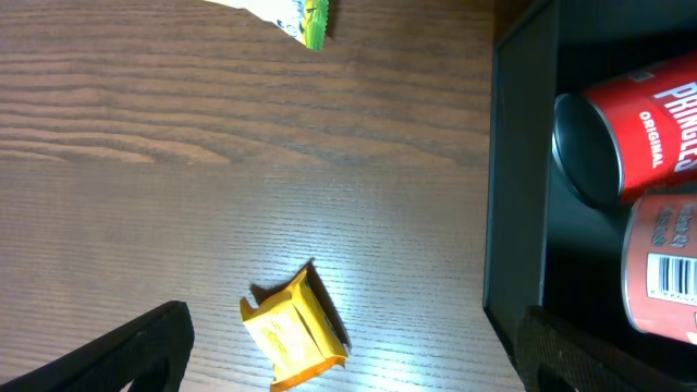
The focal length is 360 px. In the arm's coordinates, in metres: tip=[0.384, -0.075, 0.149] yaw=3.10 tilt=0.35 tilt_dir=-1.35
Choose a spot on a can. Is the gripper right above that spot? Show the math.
Can: at (625, 123)
Going straight down, the gripper lands at: (370, 217)
Offset right in the picture ≈ 0.123 m
Offset up in the picture ≈ 0.061 m
Picture right, in the arm's axes = (cos(yaw), sin(yaw)) = (cos(3.10), sin(3.10)) = (-0.999, 0.042)
Picture up, in the arm's axes = (-sin(yaw), cos(yaw)) = (-0.042, -0.999)
Move = offset right × picture right + offset up × picture up = 0.123 × (-0.999, 0.042) + 0.061 × (-0.042, -0.999) = (-0.125, -0.056) m
New position = tip + move = (0.384, -0.075) + (-0.125, -0.056) = (0.259, -0.131) m
Distance to move = √((-0.125)² + (-0.056)²) = 0.137 m
Lined up (within 0.02 m)? 0.137 ≥ 0.02, so no
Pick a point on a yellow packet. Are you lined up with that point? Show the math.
Yellow packet: at (289, 327)
Going straight down, the gripper lands at: (370, 217)
Offset right in the picture ≈ -0.054 m
Offset up in the picture ≈ -0.073 m
Picture right, in the arm's axes = (cos(yaw), sin(yaw)) = (cos(3.10), sin(3.10)) = (-0.999, 0.042)
Picture up, in the arm's axes = (-sin(yaw), cos(yaw)) = (-0.042, -0.999)
Move = offset right × picture right + offset up × picture up = -0.054 × (-0.999, 0.042) + (-0.073) × (-0.042, -0.999) = (0.057, 0.071) m
New position = tip + move = (0.384, -0.075) + (0.057, 0.071) = (0.441, -0.004) m
Distance to move = √(0.057² + 0.071²) = 0.091 m
Lined up (within 0.02 m)? 0.091 ≥ 0.02, so no
